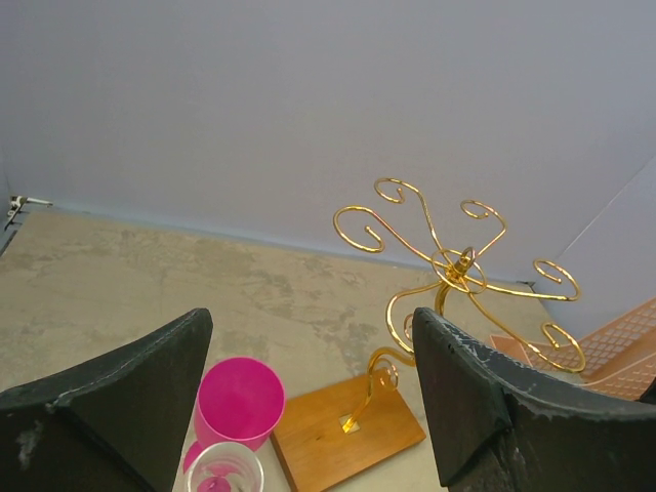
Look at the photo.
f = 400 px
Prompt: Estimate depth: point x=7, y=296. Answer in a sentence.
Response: The depth of point x=7, y=296 is 21.1 in.

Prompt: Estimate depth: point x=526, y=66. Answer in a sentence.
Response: The depth of point x=526, y=66 is 26.3 in.

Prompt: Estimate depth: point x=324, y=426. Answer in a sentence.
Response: The depth of point x=324, y=426 is 21.0 in.

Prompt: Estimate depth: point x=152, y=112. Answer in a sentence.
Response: The depth of point x=152, y=112 is 24.5 in.

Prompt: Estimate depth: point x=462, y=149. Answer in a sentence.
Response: The depth of point x=462, y=149 is 29.9 in.

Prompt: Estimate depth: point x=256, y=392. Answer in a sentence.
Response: The depth of point x=256, y=392 is 16.6 in.

